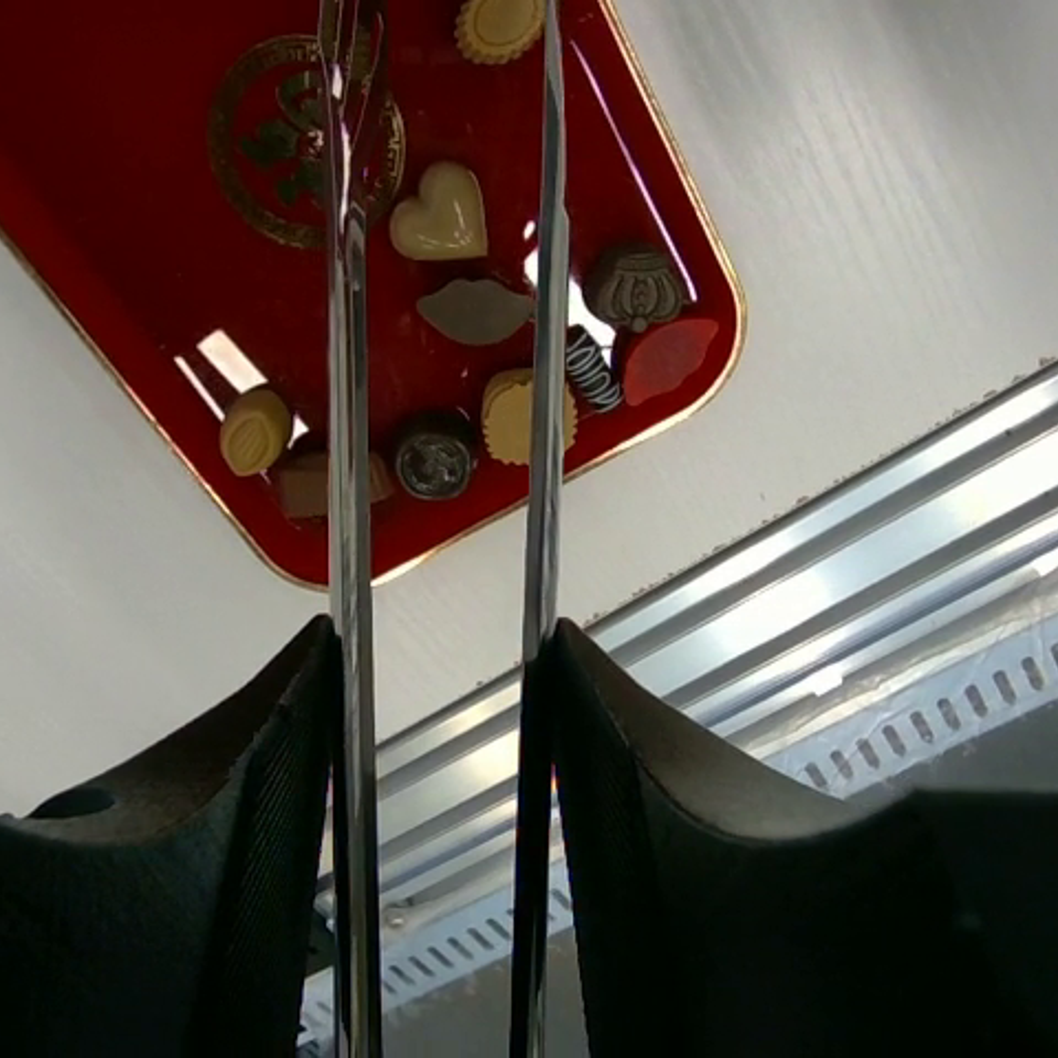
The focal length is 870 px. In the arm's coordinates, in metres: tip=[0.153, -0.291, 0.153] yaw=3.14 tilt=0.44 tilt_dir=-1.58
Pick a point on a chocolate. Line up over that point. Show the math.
Chocolate: at (437, 452)
Going straight down, the gripper lands at: (442, 418)
Error right in the picture ≈ -0.002 m
Error up in the picture ≈ -0.010 m
Picture right, in the arm's axes = (cos(yaw), sin(yaw)) = (cos(3.14), sin(3.14)) = (-1.000, 0.002)
Picture up, in the arm's axes = (-sin(yaw), cos(yaw)) = (-0.002, -1.000)
Move = error right * picture right + error up * picture up = -0.002 * (-1.000, 0.002) + (-0.010) * (-0.002, -1.000) = (0.002, 0.010) m
New position = tip + move = (0.153, -0.291) + (0.002, 0.010) = (0.155, -0.281) m
Length of the move = sqrt(0.002^2 + 0.010^2) = 0.010 m
Lined up to begin with (within 0.02 m)? 0.010 < 0.02, so yes
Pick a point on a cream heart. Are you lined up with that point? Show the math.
Cream heart: at (437, 225)
Going straight down, the gripper lands at: (442, 418)
Error right in the picture ≈ -0.001 m
Error up in the picture ≈ 0.056 m
Picture right, in the arm's axes = (cos(yaw), sin(yaw)) = (cos(3.14), sin(3.14)) = (-1.000, 0.002)
Picture up, in the arm's axes = (-sin(yaw), cos(yaw)) = (-0.002, -1.000)
Move = error right * picture right + error up * picture up = -0.001 * (-1.000, 0.002) + 0.056 * (-0.002, -1.000) = (0.001, -0.056) m
New position = tip + move = (0.153, -0.291) + (0.001, -0.056) = (0.154, -0.347) m
Length of the move = sqrt(0.001^2 + (-0.056)^2) = 0.056 m
Lined up (within 0.02 m)? 0.056 >= 0.02, so no
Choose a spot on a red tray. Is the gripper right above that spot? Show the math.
Red tray: at (84, 120)
Going straight down, the gripper lands at: (442, 418)
Error right in the picture ≈ -0.098 m
Error up in the picture ≈ 0.083 m
Picture right, in the arm's axes = (cos(yaw), sin(yaw)) = (cos(3.14), sin(3.14)) = (-1.000, 0.002)
Picture up, in the arm's axes = (-sin(yaw), cos(yaw)) = (-0.002, -1.000)
Move = error right * picture right + error up * picture up = -0.098 * (-1.000, 0.002) + 0.083 * (-0.002, -1.000) = (0.098, -0.083) m
New position = tip + move = (0.153, -0.291) + (0.098, -0.083) = (0.251, -0.374) m
Length of the move = sqrt(0.098^2 + (-0.083)^2) = 0.128 m
Lined up (within 0.02 m)? 0.128 >= 0.02, so no
